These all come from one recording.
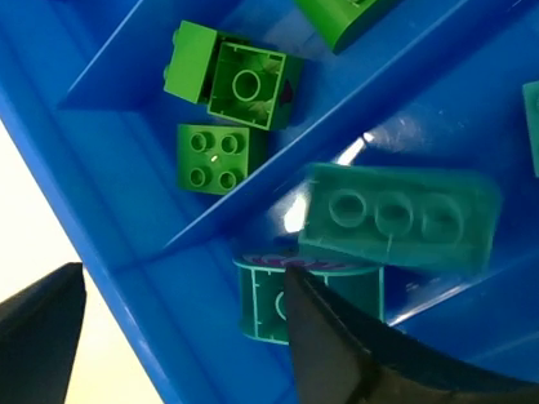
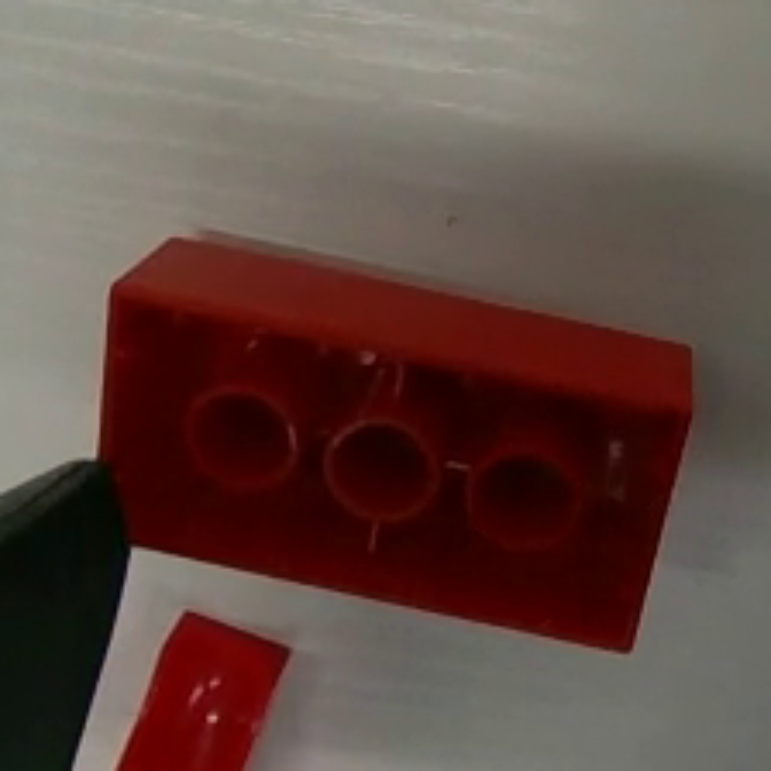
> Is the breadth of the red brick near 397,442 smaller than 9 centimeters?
Yes
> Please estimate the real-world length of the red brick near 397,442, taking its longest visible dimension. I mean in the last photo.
6.3 centimeters
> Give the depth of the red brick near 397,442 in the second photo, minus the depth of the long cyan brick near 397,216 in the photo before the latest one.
-2.6 centimeters
